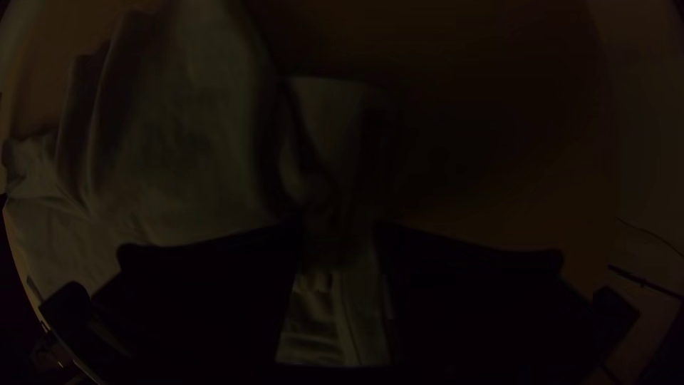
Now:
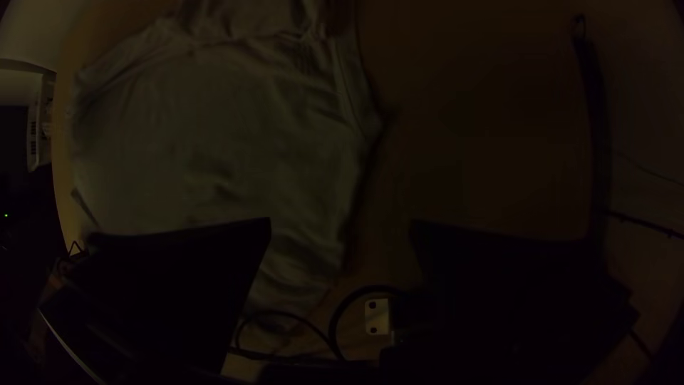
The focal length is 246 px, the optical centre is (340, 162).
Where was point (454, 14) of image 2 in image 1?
[531, 201]
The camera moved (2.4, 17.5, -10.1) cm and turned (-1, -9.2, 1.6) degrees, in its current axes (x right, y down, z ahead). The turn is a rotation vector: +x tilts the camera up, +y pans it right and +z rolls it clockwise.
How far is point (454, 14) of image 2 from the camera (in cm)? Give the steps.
Match in image 1: (531, 201)
Lens distortion: too large to triangulate
Depth by eye ~ 20.1 cm
